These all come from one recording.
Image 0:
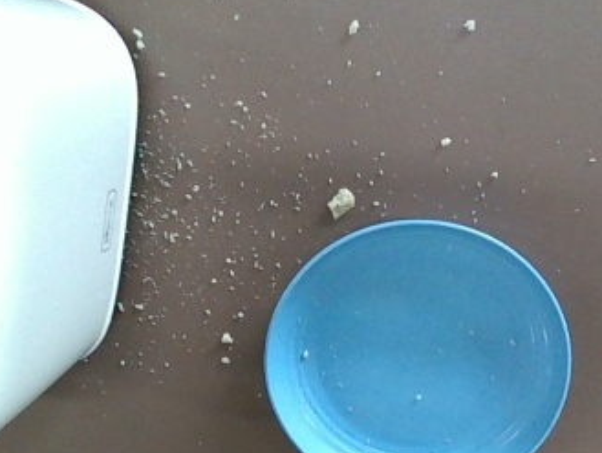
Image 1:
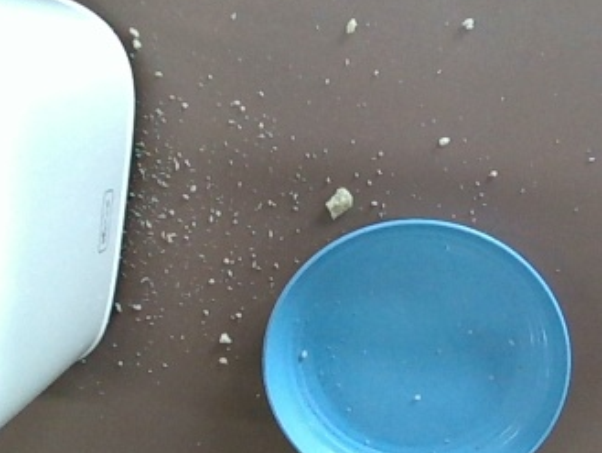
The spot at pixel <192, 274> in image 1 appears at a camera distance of 472 mm.
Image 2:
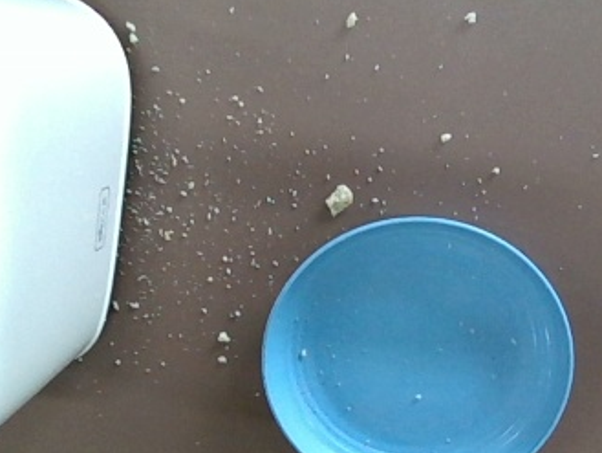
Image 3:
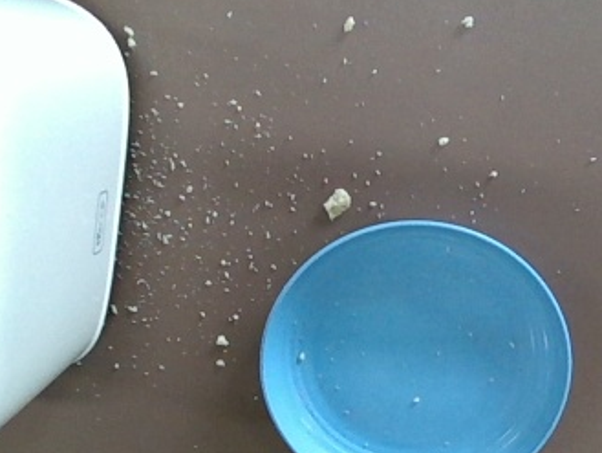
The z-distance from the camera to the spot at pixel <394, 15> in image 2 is 414 mm.
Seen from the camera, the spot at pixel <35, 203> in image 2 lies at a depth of 338 mm.
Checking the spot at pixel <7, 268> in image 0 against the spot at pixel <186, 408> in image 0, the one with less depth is the spot at pixel <7, 268> in image 0.
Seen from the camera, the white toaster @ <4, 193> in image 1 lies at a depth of 315 mm.
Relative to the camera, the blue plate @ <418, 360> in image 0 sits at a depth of 462 mm.
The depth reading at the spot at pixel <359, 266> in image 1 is 445 mm.
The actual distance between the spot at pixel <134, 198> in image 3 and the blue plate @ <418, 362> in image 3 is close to 208 mm.
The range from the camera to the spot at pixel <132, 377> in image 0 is 497 mm.
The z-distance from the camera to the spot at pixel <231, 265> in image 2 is 462 mm.
